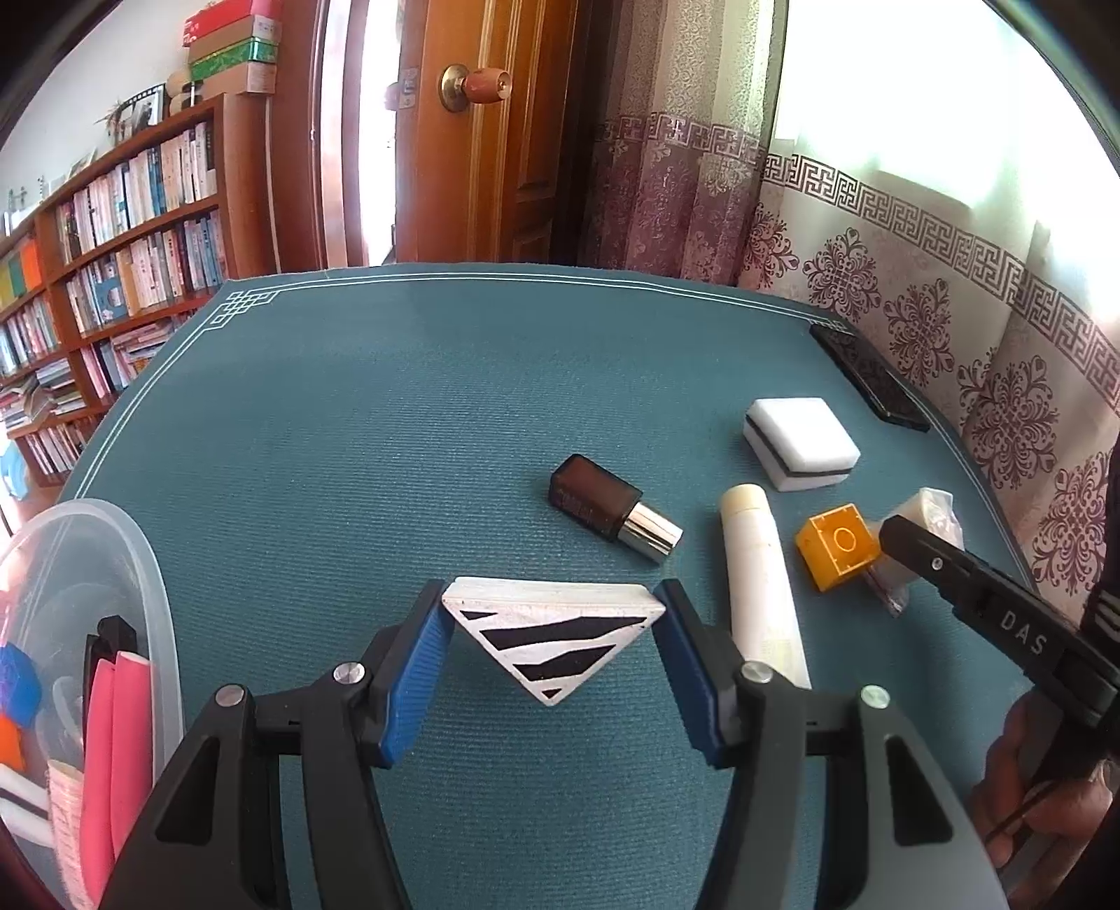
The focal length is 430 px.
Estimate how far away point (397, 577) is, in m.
0.159
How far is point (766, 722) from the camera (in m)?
0.058
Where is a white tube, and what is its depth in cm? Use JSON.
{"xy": [764, 617], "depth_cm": 14.4}
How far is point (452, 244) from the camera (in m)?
0.534
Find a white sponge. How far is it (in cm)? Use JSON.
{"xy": [799, 440], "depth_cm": 19.7}
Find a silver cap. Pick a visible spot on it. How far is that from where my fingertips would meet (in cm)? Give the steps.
Where the fingertips would meet: at (550, 590), depth ≈ 13.1 cm
Silver cap: at (647, 532), depth ≈ 16.7 cm
Forward = object depth − fingertip depth = 16.7 − 13.1 = 3.6 cm
Right of the fingertips ≈ 3.8 cm
Down from the fingertips ≈ -1.3 cm
Distance = √(forward² + right² + down²) = √(3.6² + 3.8² + (-1.3)²) = 5.4 cm
